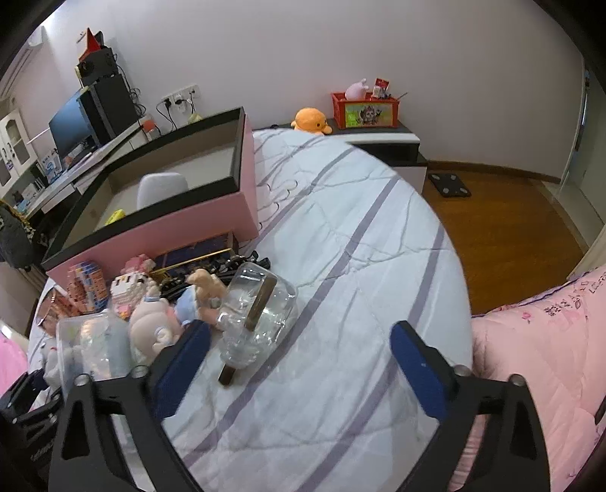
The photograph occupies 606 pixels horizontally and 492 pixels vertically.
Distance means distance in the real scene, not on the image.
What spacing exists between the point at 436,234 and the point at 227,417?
193 mm

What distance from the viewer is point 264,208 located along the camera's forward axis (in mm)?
207

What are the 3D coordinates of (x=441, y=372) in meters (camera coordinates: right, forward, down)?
(0.049, 0.063, 0.039)

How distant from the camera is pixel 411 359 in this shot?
0.082 m

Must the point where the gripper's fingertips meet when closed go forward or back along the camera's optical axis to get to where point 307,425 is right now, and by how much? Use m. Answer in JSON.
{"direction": "back", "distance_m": 0.032}

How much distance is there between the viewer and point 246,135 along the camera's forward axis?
0.244 m

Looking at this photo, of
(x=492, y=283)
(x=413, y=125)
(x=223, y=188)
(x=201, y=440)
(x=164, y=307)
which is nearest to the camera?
(x=201, y=440)

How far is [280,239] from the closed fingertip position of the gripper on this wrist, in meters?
0.074

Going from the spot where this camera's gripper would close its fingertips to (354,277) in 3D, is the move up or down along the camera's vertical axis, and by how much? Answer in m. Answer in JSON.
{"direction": "up", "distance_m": 0.025}

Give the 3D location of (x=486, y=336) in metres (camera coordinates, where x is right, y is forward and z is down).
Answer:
(0.273, 0.246, 0.112)

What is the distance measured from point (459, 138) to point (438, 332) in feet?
5.688

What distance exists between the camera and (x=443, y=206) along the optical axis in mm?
1162

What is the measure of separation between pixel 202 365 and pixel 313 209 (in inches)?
5.80

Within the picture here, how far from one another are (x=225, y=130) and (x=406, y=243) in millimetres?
307

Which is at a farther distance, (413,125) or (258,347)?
(413,125)

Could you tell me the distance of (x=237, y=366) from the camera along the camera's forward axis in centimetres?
11.5

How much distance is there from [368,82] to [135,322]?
4.695ft

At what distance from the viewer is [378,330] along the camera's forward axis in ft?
0.406

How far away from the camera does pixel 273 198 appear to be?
0.215m

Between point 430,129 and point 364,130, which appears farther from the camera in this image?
point 430,129

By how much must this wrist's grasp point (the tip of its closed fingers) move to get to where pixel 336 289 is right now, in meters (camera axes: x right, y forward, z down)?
(0.022, 0.017, -0.018)

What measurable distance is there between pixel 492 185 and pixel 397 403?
1.950 m

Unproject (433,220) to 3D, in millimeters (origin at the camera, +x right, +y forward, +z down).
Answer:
(114, 173, -33)

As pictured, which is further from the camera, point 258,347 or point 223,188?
point 223,188

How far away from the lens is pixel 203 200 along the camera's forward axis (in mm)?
152

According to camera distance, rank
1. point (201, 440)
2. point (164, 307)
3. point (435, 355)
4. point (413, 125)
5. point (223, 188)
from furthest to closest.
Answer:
point (413, 125) > point (223, 188) > point (164, 307) > point (201, 440) > point (435, 355)

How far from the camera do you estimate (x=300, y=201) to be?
205 millimetres
